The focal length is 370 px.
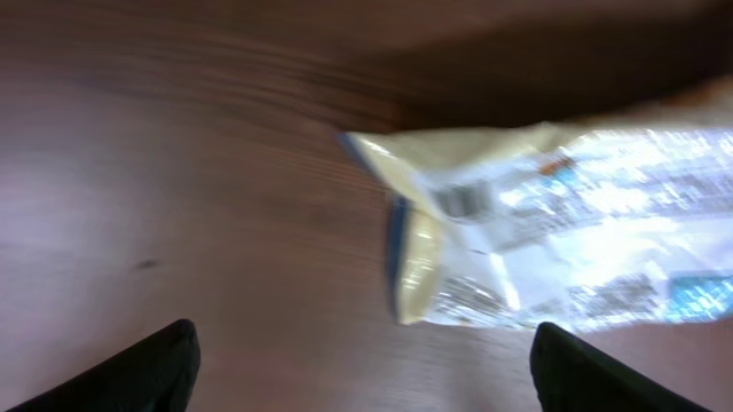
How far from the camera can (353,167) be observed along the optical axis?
0.206 metres

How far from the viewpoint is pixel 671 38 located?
0.601ft

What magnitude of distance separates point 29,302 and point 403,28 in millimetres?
282

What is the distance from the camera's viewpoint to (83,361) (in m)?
0.252

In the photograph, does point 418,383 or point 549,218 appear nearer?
point 549,218

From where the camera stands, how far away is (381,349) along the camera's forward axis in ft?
0.821

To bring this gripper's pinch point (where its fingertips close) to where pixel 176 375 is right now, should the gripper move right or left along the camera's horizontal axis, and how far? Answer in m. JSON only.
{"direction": "left", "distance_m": 0.042}

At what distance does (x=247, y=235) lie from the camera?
220 millimetres

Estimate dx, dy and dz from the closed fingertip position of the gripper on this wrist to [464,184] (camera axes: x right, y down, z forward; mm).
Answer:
(45, -44, 68)

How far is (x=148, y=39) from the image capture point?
182 millimetres

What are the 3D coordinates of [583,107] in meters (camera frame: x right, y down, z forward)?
(0.116, -0.052, 0.195)

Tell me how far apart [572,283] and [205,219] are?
206 mm

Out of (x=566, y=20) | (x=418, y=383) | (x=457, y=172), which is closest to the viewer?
(x=457, y=172)

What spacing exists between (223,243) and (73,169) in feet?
0.296

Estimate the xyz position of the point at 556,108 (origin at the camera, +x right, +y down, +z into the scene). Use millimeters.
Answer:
(102, -51, 195)

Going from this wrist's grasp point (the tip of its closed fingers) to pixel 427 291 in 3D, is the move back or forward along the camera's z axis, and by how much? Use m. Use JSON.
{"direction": "forward", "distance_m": 0.118}

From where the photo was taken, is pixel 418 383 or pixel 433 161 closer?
pixel 433 161

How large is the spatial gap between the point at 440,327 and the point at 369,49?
176 millimetres

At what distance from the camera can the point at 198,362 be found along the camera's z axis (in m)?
0.096

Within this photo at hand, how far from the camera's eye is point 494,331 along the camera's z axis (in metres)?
0.245

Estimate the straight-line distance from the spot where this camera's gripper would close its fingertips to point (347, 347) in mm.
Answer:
166

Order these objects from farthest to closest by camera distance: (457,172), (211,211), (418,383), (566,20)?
1. (418,383)
2. (211,211)
3. (566,20)
4. (457,172)

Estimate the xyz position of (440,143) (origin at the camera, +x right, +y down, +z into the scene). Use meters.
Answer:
(0.033, -0.026, 0.161)

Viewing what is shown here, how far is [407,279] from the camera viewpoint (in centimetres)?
21.9

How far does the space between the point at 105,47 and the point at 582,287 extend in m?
0.274

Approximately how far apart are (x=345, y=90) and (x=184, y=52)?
0.269ft

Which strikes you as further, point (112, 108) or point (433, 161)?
point (112, 108)
